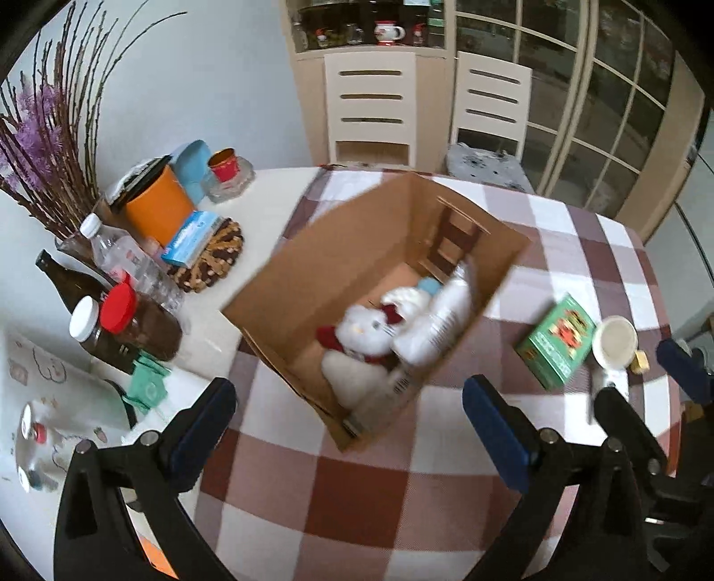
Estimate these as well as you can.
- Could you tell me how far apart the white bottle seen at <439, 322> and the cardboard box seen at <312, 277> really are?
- 0.127 m
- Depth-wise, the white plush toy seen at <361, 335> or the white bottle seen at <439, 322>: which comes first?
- the white bottle
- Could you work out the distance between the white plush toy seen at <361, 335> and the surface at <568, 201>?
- 2.055 m
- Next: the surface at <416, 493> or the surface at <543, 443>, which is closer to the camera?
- the surface at <543, 443>
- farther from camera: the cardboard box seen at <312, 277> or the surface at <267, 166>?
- the surface at <267, 166>
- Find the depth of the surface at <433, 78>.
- 0.784 m
